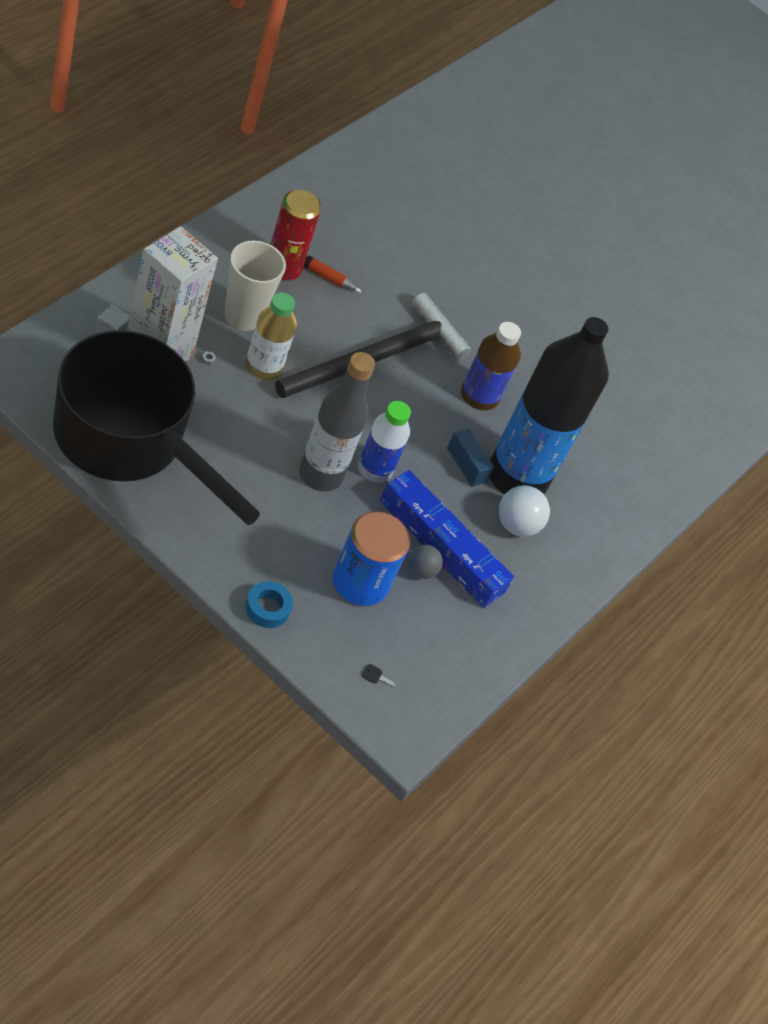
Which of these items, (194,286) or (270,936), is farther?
(270,936)

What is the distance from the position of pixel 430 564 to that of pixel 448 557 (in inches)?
1.54

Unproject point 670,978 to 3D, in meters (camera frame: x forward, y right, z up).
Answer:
(2.774, 0.444, -0.723)

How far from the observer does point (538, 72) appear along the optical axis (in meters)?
2.91

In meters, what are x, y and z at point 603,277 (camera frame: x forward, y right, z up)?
(2.679, 0.329, 0.351)

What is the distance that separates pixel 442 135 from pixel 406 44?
3.934 feet

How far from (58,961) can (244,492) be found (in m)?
0.77

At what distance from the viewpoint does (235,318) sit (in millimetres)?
2425

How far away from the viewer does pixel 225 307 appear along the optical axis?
2437 mm

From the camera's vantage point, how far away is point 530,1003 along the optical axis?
2693 mm

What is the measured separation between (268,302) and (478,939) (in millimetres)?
1034

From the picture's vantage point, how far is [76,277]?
10.764 feet

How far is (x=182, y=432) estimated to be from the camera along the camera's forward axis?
7.384ft

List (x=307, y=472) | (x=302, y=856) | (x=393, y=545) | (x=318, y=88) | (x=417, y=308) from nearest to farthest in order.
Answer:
(x=393, y=545), (x=307, y=472), (x=417, y=308), (x=302, y=856), (x=318, y=88)

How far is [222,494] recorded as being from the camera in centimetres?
214.1

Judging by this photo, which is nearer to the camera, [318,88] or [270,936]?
[270,936]

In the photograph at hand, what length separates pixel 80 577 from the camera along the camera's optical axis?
2.92 m
